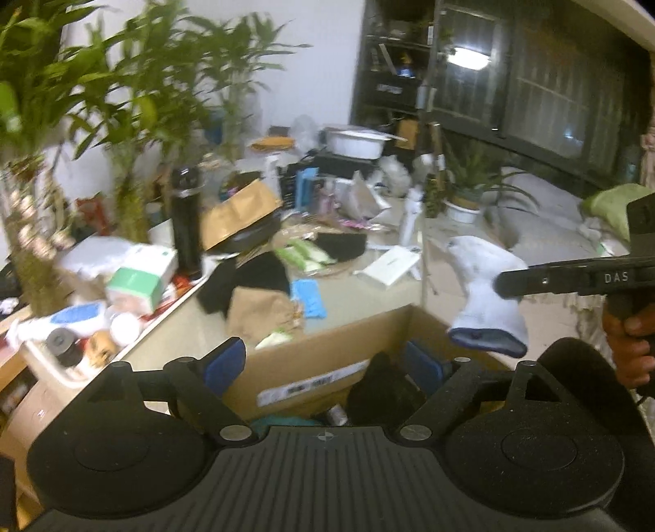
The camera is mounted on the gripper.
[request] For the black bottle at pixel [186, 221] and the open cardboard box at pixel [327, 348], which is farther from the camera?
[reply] the black bottle
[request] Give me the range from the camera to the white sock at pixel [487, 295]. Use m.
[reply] 0.199 m
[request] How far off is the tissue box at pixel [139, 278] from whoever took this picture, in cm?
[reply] 44.8 cm
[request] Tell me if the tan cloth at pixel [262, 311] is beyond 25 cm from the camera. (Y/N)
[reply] Y
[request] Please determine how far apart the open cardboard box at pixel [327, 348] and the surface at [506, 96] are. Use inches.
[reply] 92.6 in
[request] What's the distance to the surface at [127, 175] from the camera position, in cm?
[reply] 49.9 cm
